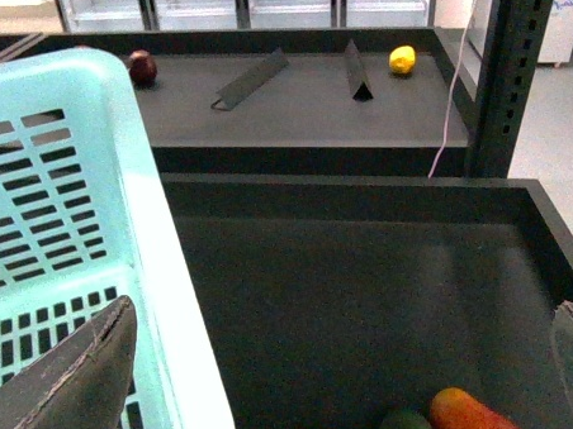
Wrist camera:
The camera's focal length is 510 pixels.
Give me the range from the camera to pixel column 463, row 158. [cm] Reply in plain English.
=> It's roughly 86.3 centimeters from the lens.
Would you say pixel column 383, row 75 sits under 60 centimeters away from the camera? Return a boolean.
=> false
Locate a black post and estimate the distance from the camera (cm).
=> column 517, row 34, 66.6 centimeters
